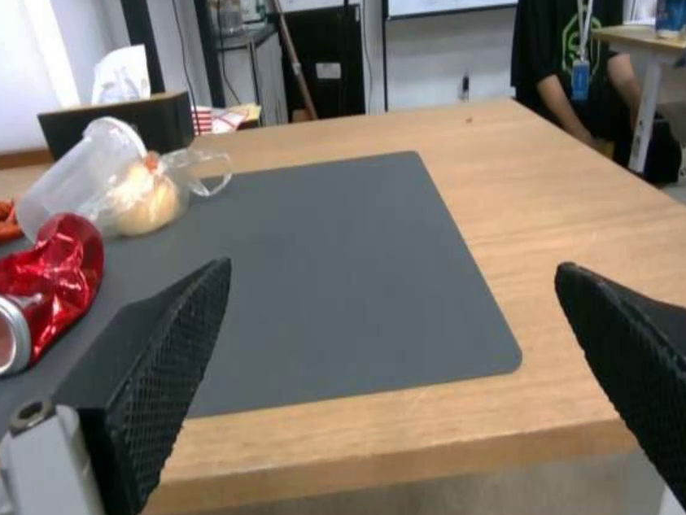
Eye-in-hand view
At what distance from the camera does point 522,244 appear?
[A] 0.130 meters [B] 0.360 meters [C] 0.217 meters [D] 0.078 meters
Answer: B
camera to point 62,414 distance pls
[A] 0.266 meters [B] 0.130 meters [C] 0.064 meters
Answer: C
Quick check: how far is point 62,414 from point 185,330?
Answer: 0.030 meters
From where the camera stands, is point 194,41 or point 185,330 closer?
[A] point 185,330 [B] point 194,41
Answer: A
